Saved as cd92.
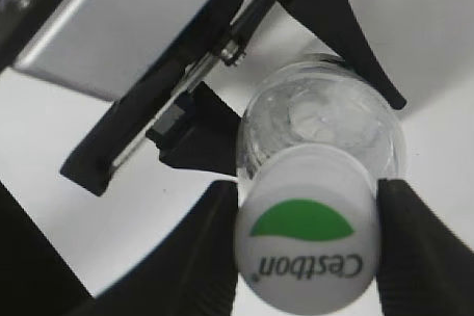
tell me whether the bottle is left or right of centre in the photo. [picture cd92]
right
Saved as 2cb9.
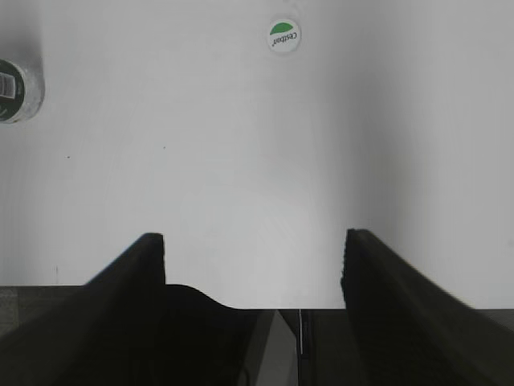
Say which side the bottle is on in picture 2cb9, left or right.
left
